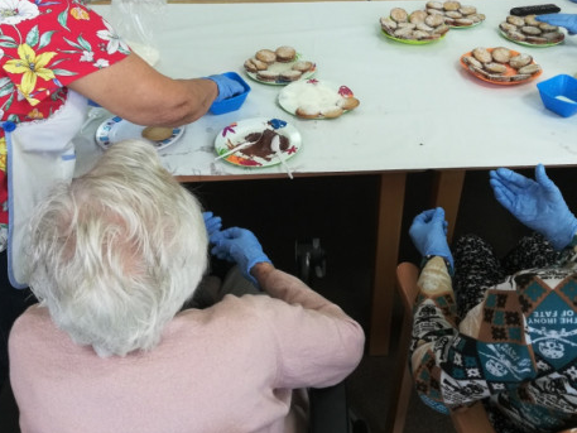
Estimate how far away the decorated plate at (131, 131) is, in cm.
137.1
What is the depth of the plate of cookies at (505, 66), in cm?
161.6
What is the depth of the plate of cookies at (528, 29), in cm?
181.0
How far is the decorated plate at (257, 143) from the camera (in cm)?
133.4
